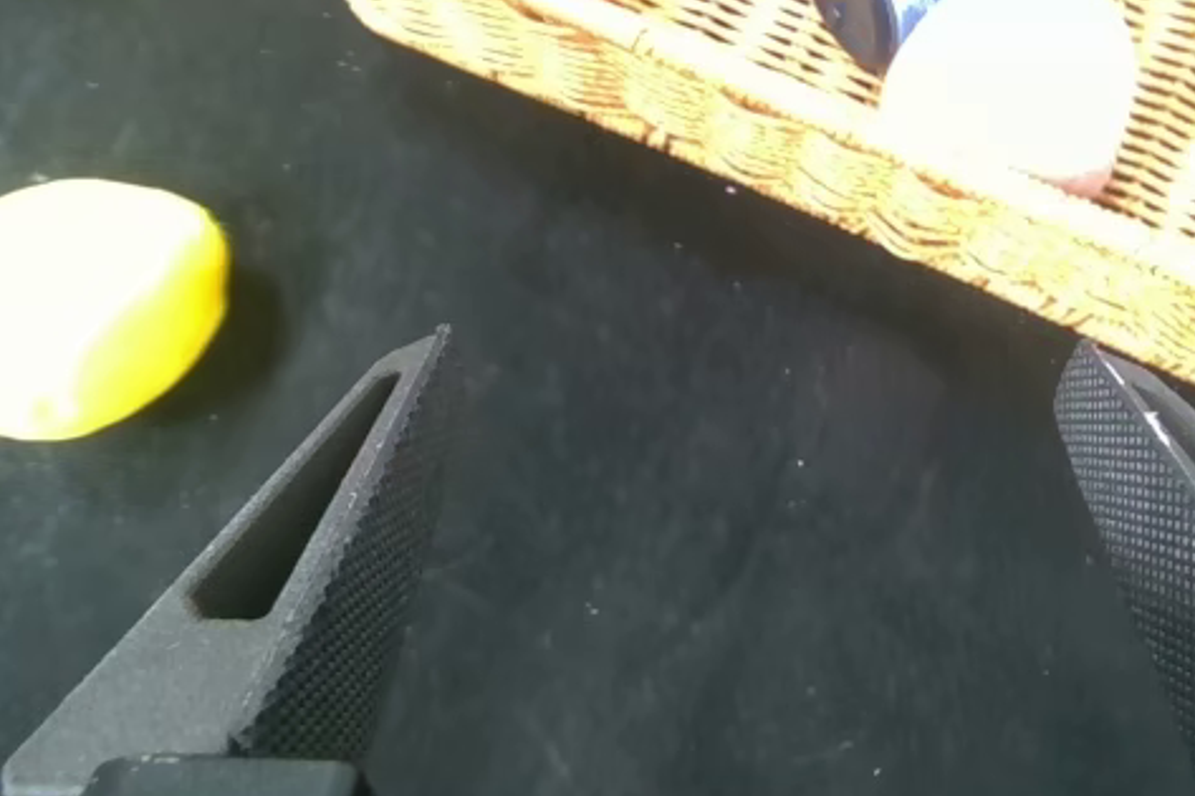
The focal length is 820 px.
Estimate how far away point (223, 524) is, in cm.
25.8
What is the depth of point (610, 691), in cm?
24.4
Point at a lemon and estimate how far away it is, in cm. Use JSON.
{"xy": [61, 291], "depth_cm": 22.2}
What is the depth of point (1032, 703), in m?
0.24
